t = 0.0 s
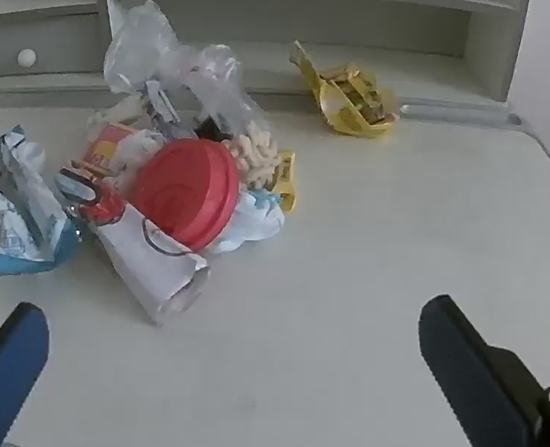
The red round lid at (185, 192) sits 30 cm from the camera.
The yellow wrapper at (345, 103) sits 40 cm from the camera.
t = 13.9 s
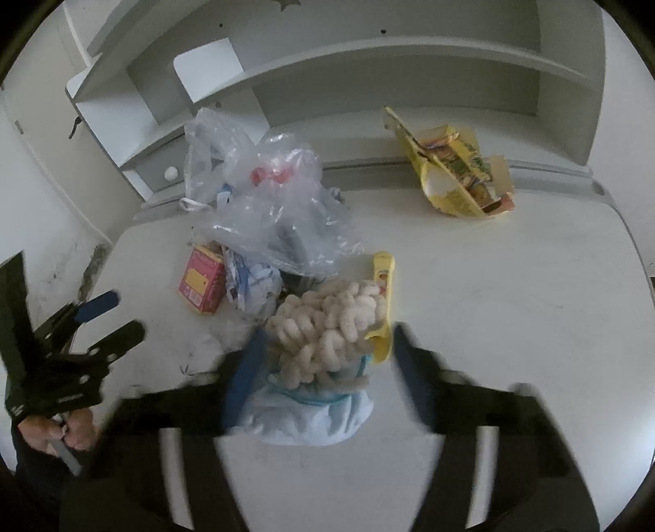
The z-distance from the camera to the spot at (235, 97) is 30 cm.
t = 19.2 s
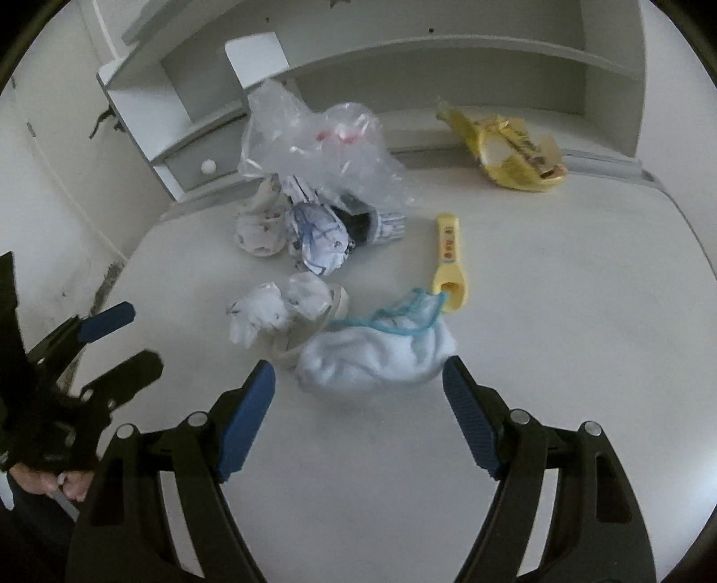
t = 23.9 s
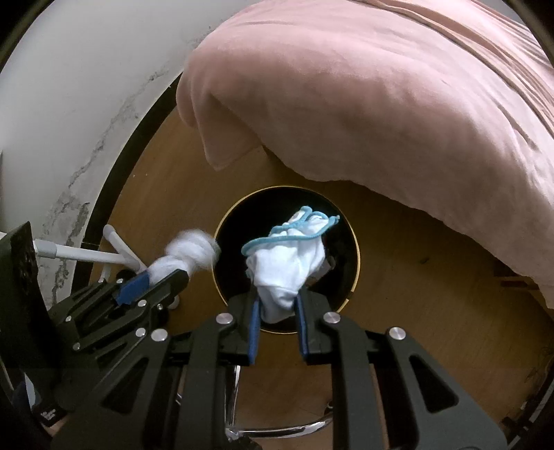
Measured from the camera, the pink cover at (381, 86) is 16 cm away.
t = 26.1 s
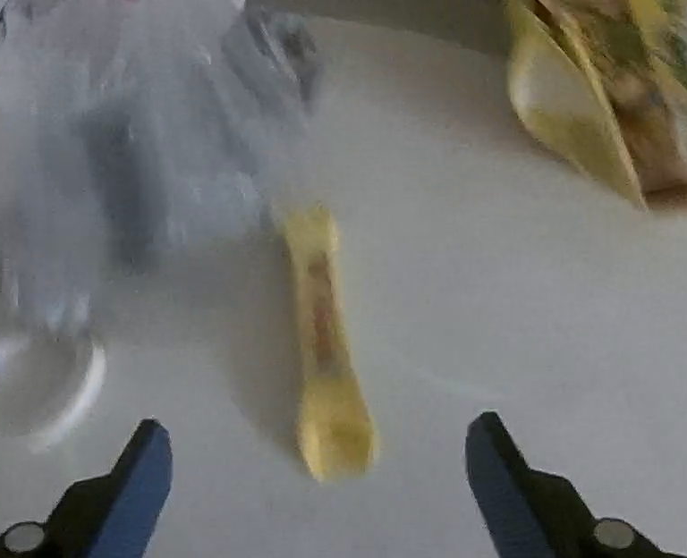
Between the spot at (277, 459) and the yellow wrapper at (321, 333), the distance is 4 cm.
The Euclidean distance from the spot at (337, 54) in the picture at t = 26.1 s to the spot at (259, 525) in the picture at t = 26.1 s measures 15 cm.
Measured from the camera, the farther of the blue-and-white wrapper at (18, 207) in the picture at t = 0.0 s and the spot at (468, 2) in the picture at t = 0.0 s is the spot at (468, 2) in the picture at t = 0.0 s.
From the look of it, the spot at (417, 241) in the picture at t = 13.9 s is 18 cm from the camera.
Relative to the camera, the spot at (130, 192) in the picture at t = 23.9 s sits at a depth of 76 cm.
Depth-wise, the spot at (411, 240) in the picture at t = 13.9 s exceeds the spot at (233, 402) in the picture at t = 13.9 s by 11 cm.
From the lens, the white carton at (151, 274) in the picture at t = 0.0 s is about 27 cm away.
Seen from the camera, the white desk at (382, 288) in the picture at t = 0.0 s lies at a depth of 30 cm.
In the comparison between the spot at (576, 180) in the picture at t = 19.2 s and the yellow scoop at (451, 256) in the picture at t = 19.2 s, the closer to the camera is the yellow scoop at (451, 256) in the picture at t = 19.2 s.
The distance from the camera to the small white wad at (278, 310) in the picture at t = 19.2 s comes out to 15 cm.
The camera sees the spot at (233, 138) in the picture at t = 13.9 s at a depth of 17 cm.
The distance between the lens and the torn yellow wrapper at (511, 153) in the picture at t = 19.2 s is 16 cm.
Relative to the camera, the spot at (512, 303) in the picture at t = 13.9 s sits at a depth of 14 cm.
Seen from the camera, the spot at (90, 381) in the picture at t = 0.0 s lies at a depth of 24 cm.
